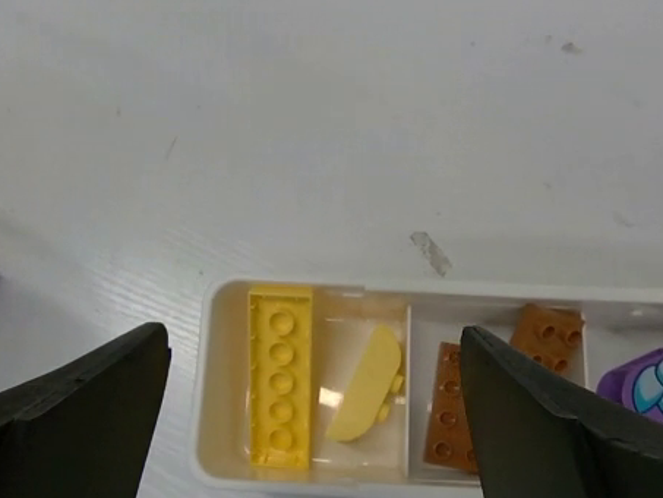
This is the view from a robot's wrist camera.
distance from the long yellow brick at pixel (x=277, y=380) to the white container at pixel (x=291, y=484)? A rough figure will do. 54 mm
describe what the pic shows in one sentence A gripper is above a pale, scuffed surface with a divided tray holding yellow and brown toy bricks and a purple item at the right edge.
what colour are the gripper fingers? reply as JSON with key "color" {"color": "black"}
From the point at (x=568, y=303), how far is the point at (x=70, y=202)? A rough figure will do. 292 mm
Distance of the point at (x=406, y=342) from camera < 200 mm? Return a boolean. false
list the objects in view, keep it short divided tray, toy bricks, purple object, gripper fingers, table
